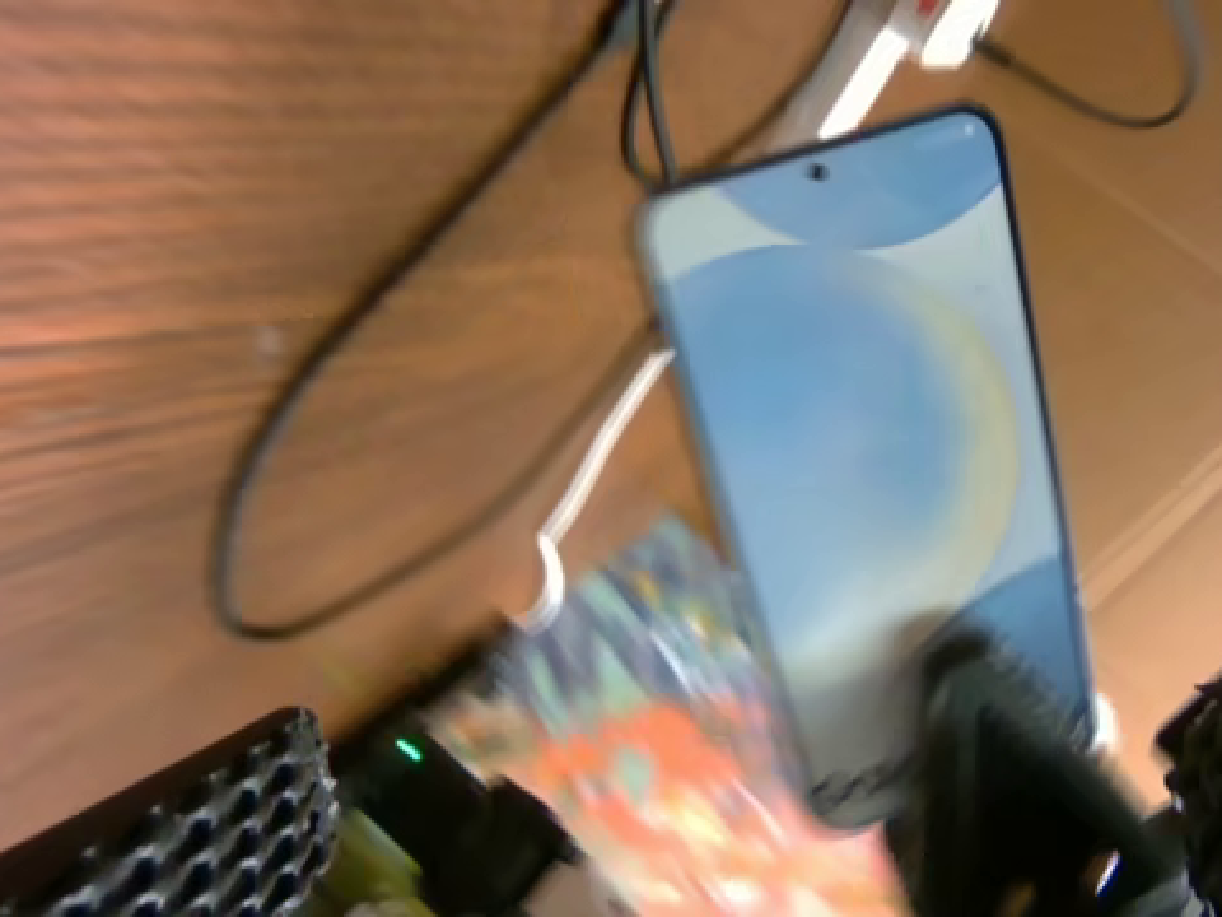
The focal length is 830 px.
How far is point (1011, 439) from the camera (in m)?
0.181
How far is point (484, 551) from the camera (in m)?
0.531
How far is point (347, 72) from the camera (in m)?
0.197
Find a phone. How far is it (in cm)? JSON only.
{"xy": [836, 271], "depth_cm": 16.6}
